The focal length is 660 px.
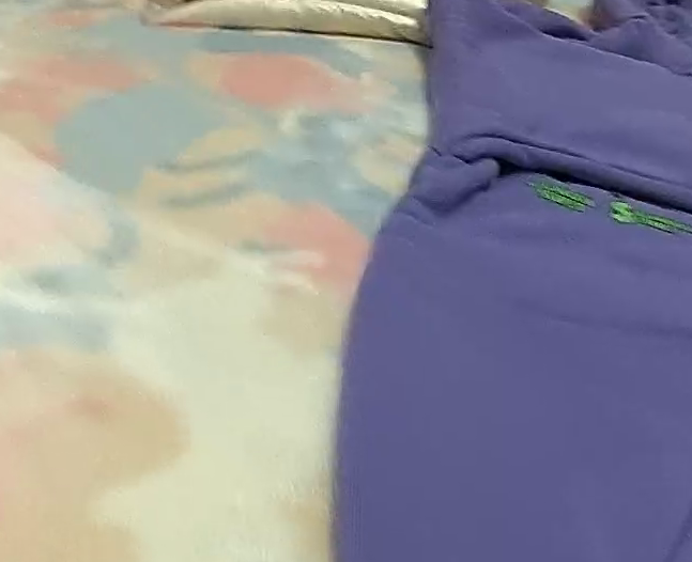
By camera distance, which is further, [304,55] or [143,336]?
[304,55]

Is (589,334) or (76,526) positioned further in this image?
(589,334)

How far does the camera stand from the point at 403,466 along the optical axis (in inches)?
6.22

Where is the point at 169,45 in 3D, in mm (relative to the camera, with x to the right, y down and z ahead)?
(-123, -160, 412)

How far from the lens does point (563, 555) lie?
137 millimetres

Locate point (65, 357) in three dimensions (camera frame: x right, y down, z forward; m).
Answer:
(-0.086, 0.017, 0.189)

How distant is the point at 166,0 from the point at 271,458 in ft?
1.337

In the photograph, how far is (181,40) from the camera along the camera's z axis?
0.422m

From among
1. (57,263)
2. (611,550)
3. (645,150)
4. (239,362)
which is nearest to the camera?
(611,550)

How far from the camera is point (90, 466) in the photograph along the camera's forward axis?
155 mm

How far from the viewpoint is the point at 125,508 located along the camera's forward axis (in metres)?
0.147

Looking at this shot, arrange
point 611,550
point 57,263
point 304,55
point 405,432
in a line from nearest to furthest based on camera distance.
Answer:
point 611,550 < point 405,432 < point 57,263 < point 304,55

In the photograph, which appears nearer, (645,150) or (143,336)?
(143,336)

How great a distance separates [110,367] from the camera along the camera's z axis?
18.7 cm

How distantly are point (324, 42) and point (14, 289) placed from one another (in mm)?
292

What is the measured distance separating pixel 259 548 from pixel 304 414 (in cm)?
4.6

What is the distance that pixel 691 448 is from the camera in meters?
0.175

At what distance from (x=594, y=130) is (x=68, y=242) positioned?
27.1 cm

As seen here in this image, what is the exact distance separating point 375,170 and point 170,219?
9.8cm

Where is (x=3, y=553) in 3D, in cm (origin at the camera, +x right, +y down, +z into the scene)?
(-8.4, 5.4, 13.1)

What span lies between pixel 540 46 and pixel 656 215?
0.183 m

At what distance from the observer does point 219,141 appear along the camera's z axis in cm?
30.9

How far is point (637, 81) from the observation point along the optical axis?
40.3 centimetres
